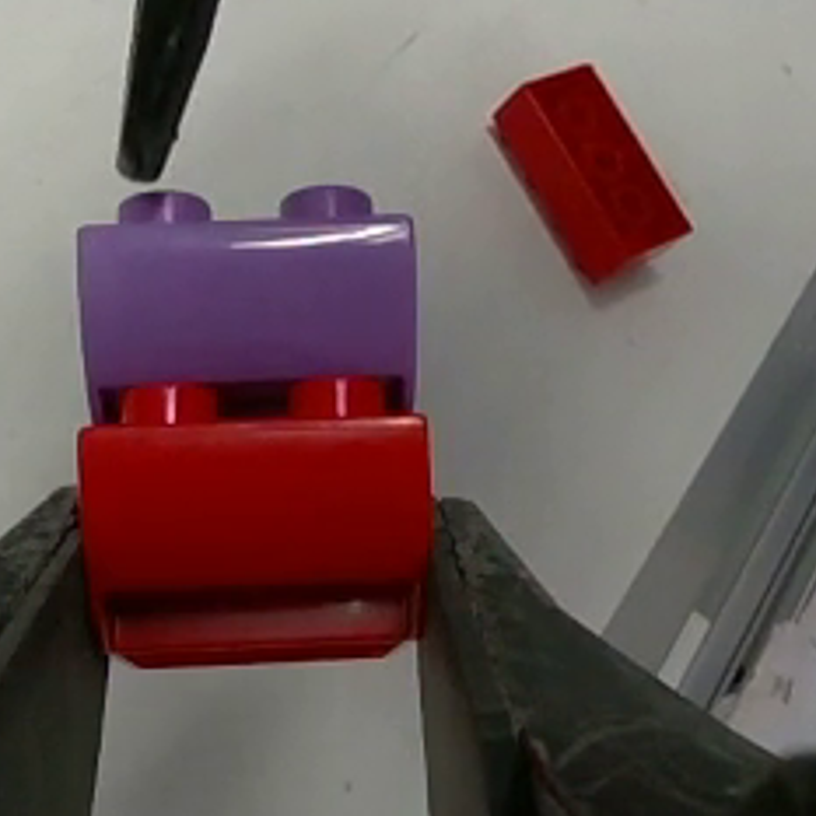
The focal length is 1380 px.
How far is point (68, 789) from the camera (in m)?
0.117
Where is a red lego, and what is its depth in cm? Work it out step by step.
Pixel: (565, 134)
Edges: (531, 81), (641, 260)
Span in the image = sqrt((641 - 531)**2 + (260 - 81)**2) = 210 px
Physical span ~ 6.6 cm
Distance from the camera = focal length * physical span / span in the image = 1380 * 6.6 / 210 = 43.4 cm
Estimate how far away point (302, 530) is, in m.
0.126
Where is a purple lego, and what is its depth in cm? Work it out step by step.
Pixel: (190, 299)
Edges: (82, 307), (415, 295)
Span in the image = sqrt((415 - 82)**2 + (307 - 295)**2) = 333 px
Physical span ~ 3.1 cm
Distance from the camera = focal length * physical span / span in the image = 1380 * 3.1 / 333 = 12.8 cm
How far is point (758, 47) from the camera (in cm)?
51.9
